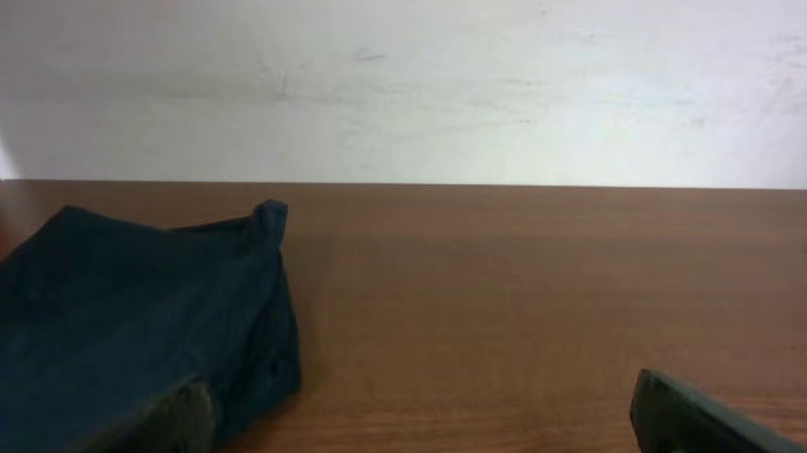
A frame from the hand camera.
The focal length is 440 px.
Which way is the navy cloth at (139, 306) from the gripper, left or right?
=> Left, that's it.
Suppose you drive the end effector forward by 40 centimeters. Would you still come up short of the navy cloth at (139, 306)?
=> no
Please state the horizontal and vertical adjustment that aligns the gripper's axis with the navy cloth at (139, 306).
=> Move the gripper 19.4 centimeters to the left and 9.7 centimeters down.
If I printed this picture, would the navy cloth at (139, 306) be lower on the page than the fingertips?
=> No.
